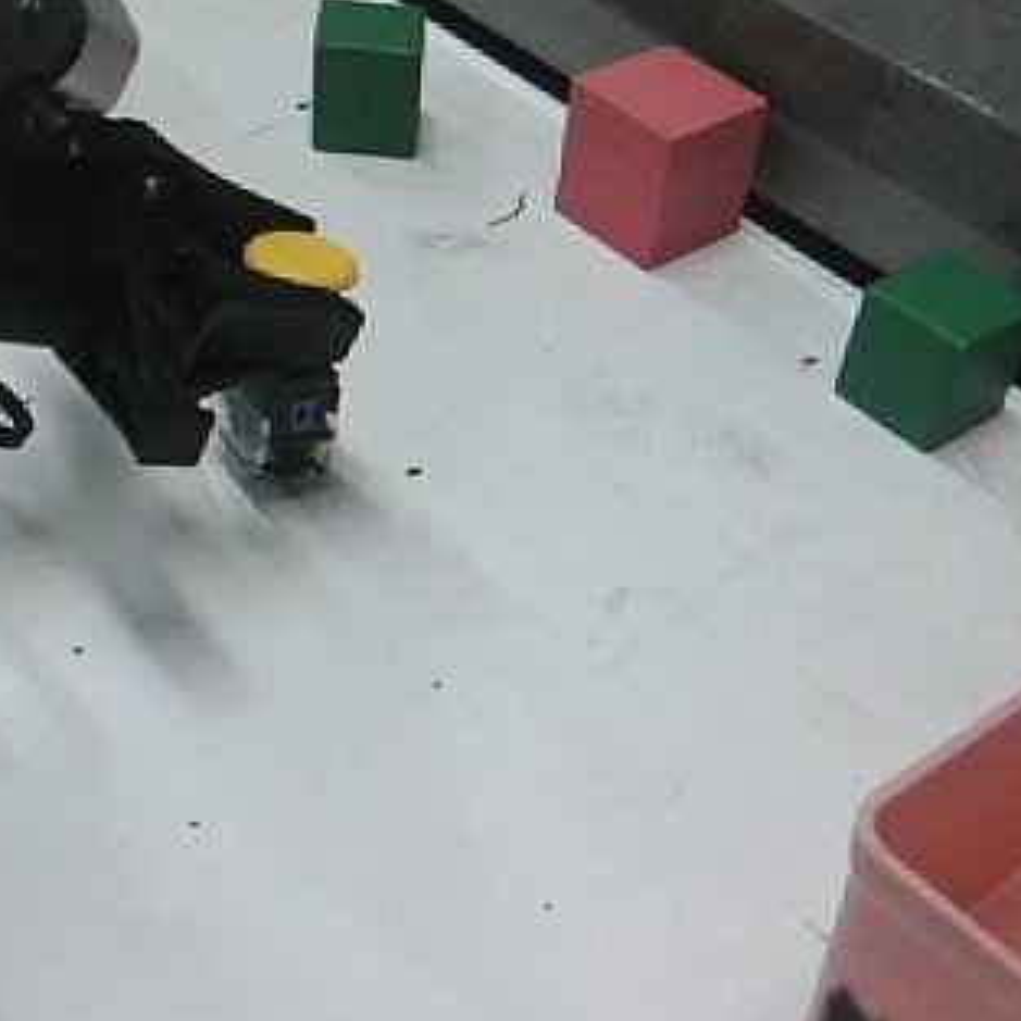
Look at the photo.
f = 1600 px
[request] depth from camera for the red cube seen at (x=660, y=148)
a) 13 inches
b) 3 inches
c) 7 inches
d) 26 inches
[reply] d)
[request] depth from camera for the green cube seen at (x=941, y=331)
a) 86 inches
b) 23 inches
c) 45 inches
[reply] b)
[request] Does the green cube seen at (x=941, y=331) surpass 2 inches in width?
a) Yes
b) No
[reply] a)
